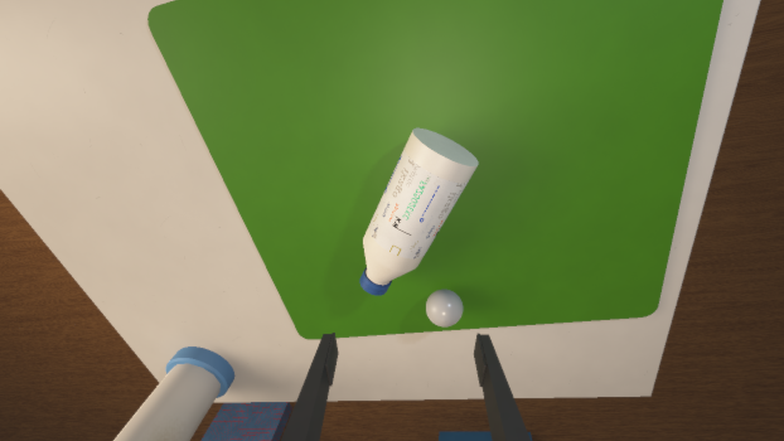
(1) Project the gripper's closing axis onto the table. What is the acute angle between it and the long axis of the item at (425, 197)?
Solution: 66 degrees
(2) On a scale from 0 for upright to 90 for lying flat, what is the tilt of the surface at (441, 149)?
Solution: 1 degree
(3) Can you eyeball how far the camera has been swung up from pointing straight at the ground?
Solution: 29 degrees
